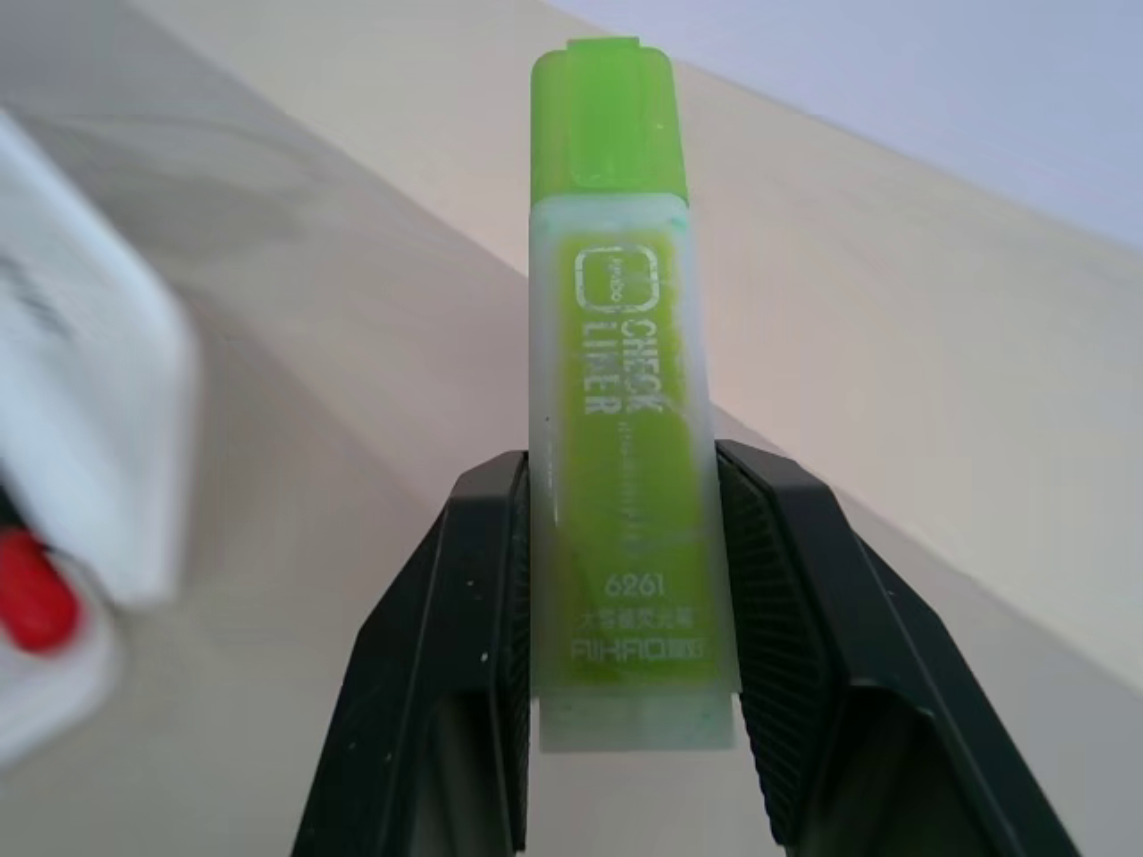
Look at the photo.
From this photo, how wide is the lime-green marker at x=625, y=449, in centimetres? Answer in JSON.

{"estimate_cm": 2.2}

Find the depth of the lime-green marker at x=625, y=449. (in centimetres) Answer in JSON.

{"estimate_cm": 8.6}

